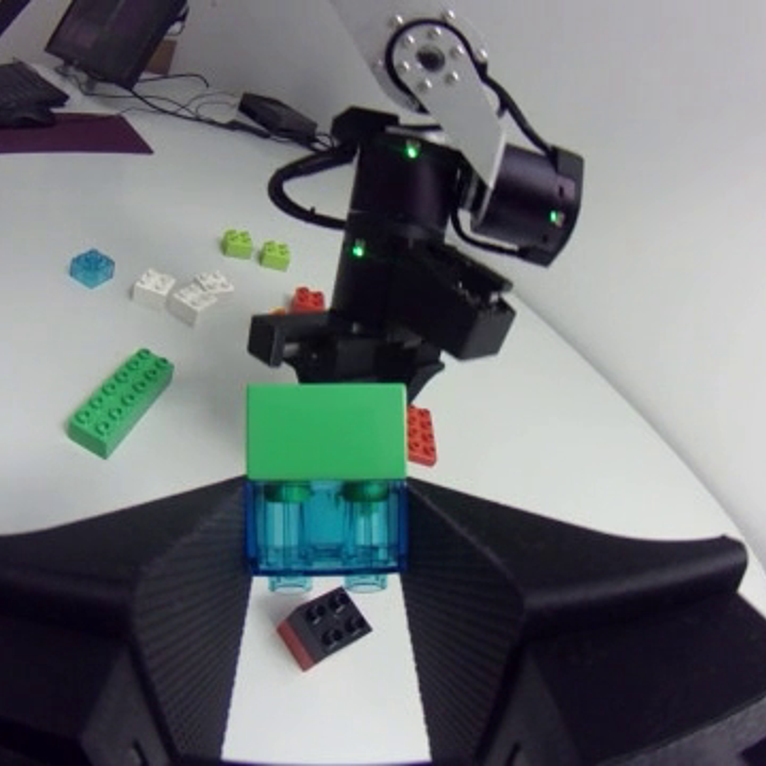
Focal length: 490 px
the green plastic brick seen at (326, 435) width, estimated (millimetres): 19
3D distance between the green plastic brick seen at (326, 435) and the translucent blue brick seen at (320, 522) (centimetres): 1.7
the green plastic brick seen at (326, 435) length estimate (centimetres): 3.1
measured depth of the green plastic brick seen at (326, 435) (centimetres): 9.3
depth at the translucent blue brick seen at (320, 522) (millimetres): 90
